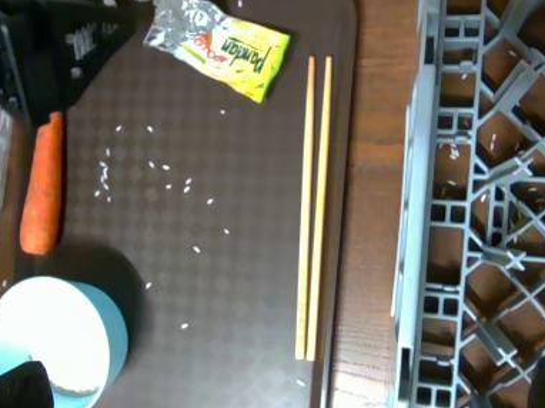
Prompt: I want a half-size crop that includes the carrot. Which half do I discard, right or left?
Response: Right.

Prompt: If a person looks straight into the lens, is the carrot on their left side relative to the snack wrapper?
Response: No.

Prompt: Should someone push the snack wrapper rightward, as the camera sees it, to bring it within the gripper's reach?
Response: Yes.

